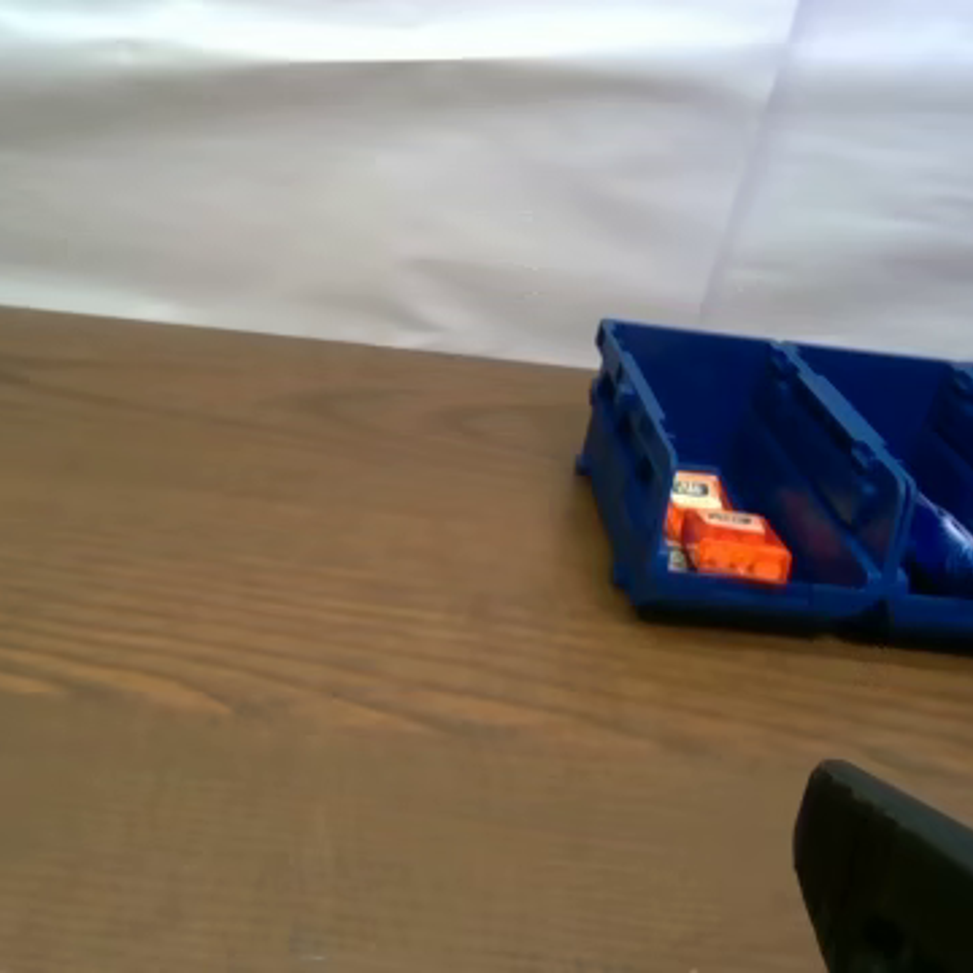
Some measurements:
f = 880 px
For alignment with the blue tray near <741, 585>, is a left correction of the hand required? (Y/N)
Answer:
N
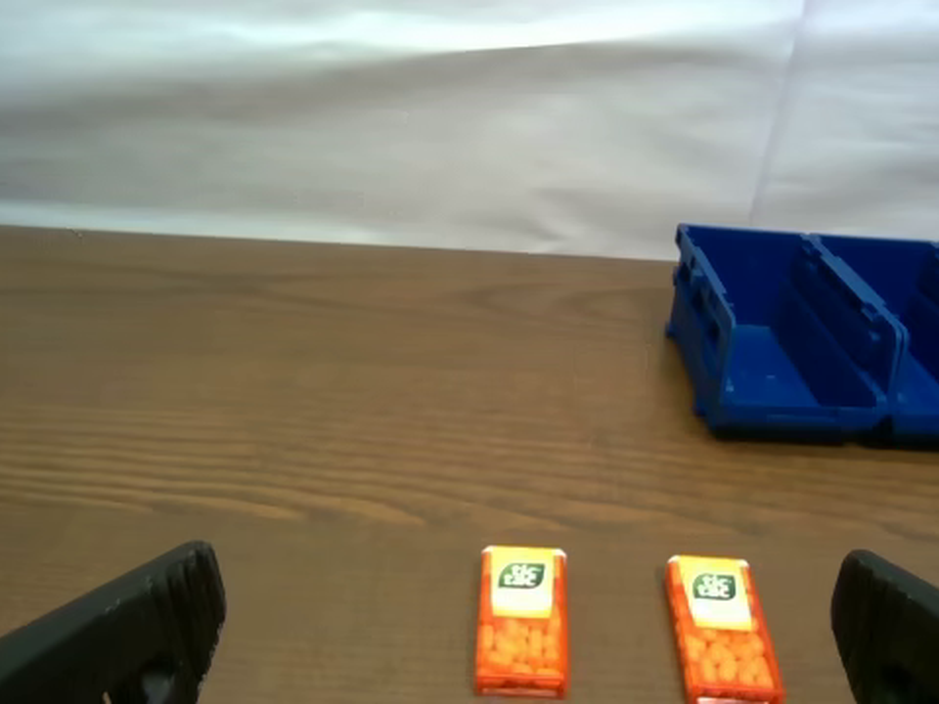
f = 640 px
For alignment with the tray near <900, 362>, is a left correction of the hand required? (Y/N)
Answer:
N
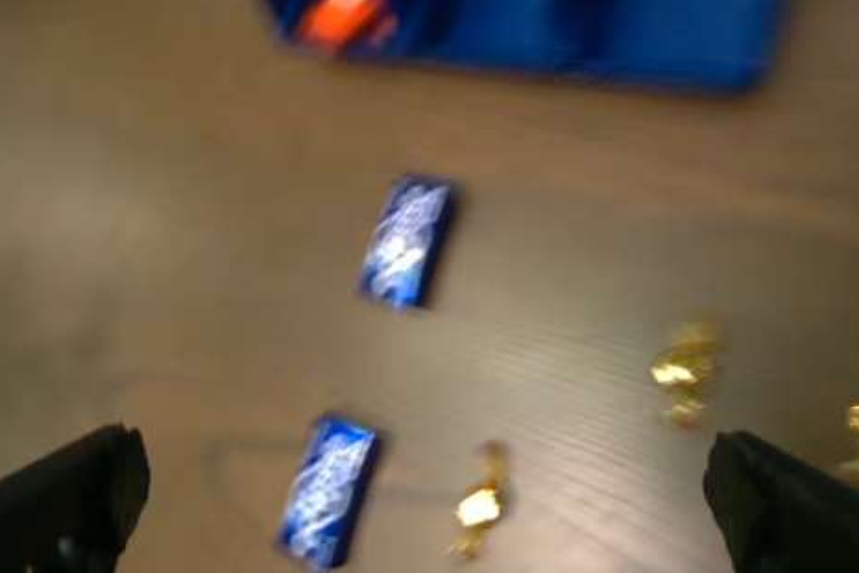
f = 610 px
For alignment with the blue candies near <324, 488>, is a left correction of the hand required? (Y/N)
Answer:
Y
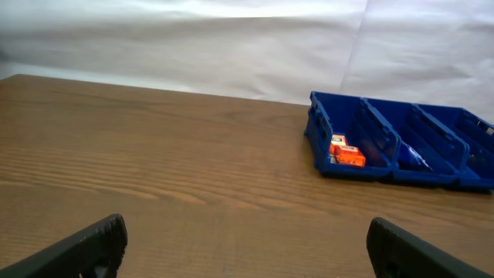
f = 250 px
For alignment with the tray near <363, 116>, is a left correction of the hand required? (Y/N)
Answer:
N
